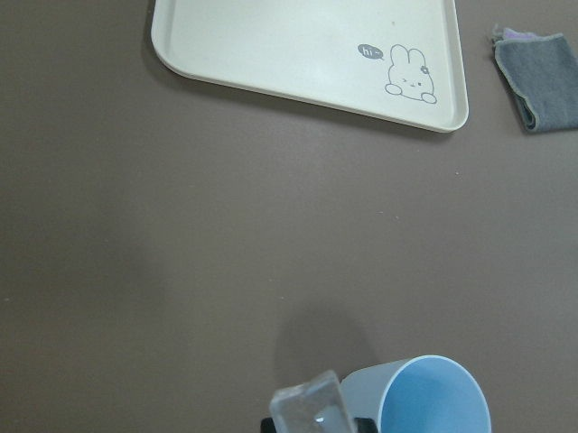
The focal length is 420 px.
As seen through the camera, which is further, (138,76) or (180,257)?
(138,76)

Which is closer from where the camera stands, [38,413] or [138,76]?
[38,413]

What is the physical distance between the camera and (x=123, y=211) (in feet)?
0.969

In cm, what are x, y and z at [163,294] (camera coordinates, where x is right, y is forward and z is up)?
(-8.7, 28.8, -5.2)

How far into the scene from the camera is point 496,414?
13.73 inches

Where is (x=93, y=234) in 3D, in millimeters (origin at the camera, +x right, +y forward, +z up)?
(-133, 284, -10)

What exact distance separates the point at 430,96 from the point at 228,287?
0.926ft

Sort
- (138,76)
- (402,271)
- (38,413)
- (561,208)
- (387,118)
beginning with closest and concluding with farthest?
1. (38,413)
2. (138,76)
3. (402,271)
4. (387,118)
5. (561,208)

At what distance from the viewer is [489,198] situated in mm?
416

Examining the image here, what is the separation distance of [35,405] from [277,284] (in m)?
0.169

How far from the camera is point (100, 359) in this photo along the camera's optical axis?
26.4 centimetres

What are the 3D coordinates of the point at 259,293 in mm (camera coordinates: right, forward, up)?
(-22, 311, -55)

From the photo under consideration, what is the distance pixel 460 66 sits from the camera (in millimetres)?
446

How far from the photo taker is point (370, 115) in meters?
0.388

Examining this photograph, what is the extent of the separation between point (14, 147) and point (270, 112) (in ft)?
0.626

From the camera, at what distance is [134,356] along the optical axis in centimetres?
27.1

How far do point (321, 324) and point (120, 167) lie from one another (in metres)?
0.188

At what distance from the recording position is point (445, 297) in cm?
36.5

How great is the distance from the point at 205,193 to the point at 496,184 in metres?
0.293

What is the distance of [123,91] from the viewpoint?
32.1cm

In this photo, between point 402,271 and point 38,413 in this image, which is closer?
point 38,413

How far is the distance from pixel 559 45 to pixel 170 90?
0.478 m

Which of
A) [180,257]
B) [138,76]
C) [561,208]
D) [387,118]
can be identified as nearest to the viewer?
[180,257]
